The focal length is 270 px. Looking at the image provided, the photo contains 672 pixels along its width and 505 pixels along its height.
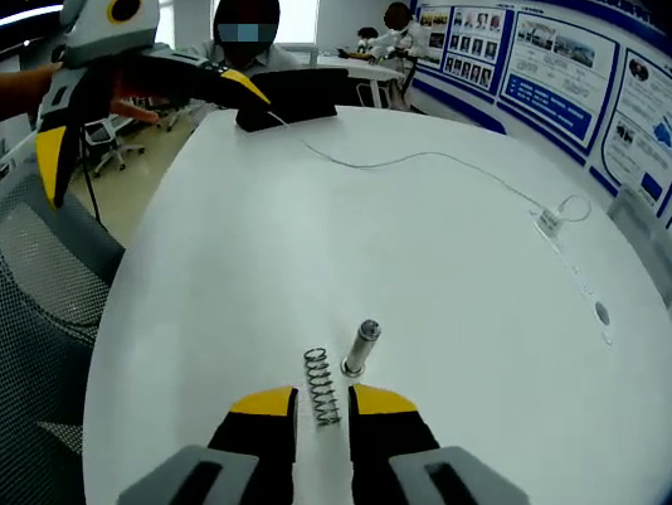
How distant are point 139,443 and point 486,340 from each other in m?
0.282

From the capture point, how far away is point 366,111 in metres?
0.629

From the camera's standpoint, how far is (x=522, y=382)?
0.166 metres

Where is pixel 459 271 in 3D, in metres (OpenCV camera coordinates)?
(0.126, 0.018, 0.250)

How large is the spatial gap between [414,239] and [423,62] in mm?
4184

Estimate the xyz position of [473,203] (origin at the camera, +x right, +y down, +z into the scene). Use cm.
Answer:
(20.4, -7.4, 35.1)

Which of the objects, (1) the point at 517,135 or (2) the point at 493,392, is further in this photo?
(1) the point at 517,135

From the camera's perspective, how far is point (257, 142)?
0.420m

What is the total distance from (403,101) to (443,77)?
1.304 meters

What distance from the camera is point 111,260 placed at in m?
0.209

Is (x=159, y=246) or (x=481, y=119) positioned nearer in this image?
(x=159, y=246)

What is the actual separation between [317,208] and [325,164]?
11.2 cm

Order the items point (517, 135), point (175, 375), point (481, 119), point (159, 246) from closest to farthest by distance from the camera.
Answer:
point (175, 375)
point (159, 246)
point (517, 135)
point (481, 119)

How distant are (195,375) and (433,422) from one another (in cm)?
16.8

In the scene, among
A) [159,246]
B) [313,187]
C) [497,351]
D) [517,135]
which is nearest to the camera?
[497,351]

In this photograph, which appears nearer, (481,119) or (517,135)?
(517,135)

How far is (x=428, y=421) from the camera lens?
0.147 m

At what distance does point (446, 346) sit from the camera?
0.189 metres

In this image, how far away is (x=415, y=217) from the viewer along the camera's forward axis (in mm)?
305

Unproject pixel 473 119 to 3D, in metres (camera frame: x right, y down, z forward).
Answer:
(1.585, -1.534, 2.468)

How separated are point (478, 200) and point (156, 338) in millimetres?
434

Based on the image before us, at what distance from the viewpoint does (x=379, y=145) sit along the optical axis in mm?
454

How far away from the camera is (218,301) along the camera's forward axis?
7.76 inches
